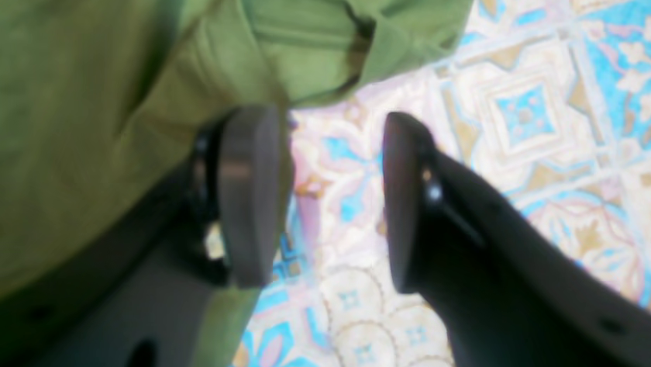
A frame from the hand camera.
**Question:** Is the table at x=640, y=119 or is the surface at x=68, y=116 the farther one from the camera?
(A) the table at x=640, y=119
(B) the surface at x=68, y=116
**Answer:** A

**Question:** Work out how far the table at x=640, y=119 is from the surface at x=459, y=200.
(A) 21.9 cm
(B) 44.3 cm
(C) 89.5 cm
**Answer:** A

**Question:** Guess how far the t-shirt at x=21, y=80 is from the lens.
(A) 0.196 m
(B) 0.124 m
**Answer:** A

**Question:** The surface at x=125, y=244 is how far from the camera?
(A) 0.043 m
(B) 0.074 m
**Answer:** B

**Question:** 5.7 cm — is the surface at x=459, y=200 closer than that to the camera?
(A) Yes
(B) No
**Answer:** B

